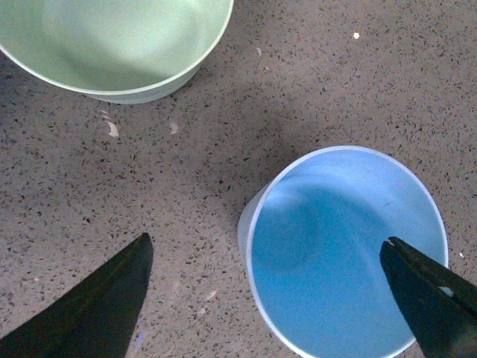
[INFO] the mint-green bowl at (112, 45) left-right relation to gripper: left
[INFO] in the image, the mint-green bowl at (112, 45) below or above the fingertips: above
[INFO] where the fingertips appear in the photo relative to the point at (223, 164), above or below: below
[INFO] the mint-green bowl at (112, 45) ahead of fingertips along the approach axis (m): 0.118
